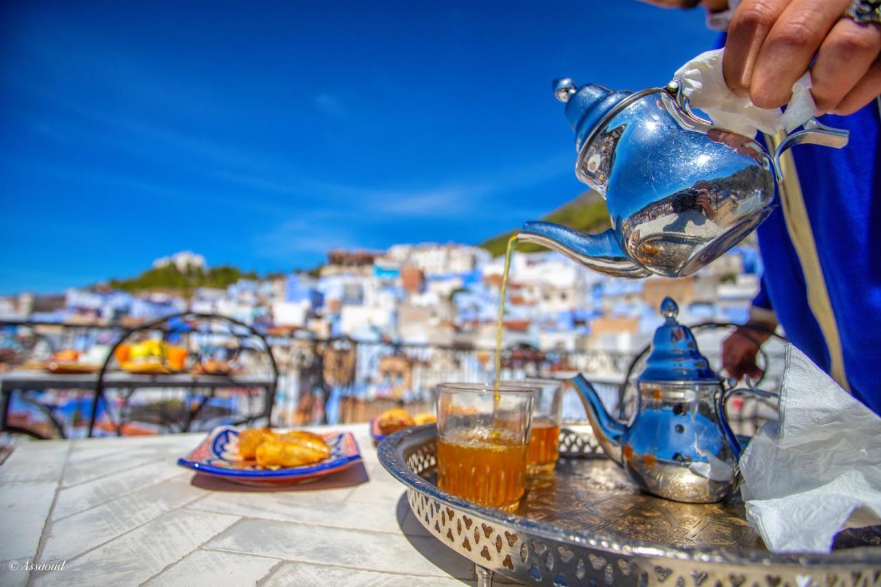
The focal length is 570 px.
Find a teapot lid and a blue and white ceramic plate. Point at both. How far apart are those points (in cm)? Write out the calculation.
Teapot lid: at (676, 352), depth ≈ 43.2 cm
Blue and white ceramic plate: at (253, 473), depth ≈ 46.9 cm
Gap across the image ≈ 35.1 cm
Depth gap = 46.9 - 43.2 = 3.7 cm
Straight-line distance = √(gap across the image² + depth gap²) = √(35.1² + 3.7²) = 35.3 cm
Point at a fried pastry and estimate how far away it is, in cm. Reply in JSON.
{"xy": [288, 454], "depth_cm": 50.2}
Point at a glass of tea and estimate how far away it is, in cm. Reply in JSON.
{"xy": [484, 442], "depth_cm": 39.4}
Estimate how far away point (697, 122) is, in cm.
36.0
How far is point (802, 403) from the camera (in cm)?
33.8
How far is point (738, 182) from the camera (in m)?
0.34
